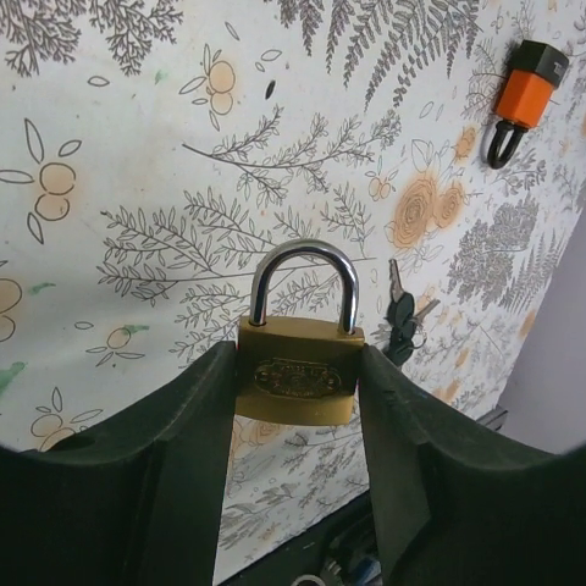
Q1. Does the brass padlock at (298, 363) stretch wider than 20 mm?
A1. yep

Q2. What is the true 3D distance from the brass padlock at (298, 363) to the orange-and-black padlock at (538, 66) in mm?
A2. 242 mm

Q3. which of the brass padlock at (298, 363) and the orange-and-black padlock at (538, 66) does the camera see from farther away
A3. the orange-and-black padlock

